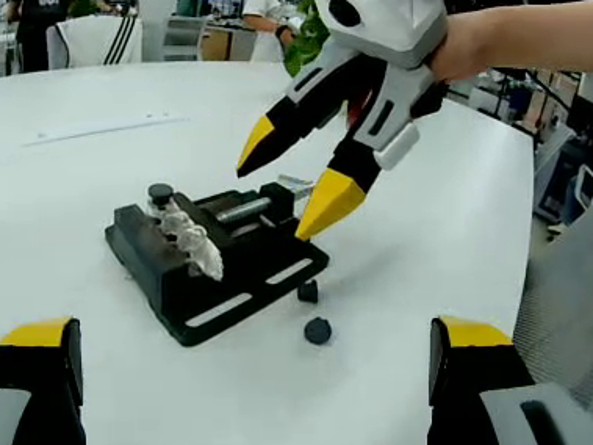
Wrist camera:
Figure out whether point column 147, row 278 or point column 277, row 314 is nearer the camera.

Point column 147, row 278.

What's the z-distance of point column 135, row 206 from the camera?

Approximately 9.0 in.

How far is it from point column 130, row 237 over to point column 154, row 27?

Approximately 44.7 in.

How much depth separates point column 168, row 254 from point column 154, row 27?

Approximately 30.9 in.

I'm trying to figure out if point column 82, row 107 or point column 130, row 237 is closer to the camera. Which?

Point column 130, row 237.

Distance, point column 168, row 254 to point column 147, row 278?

Approximately 0.9 in.

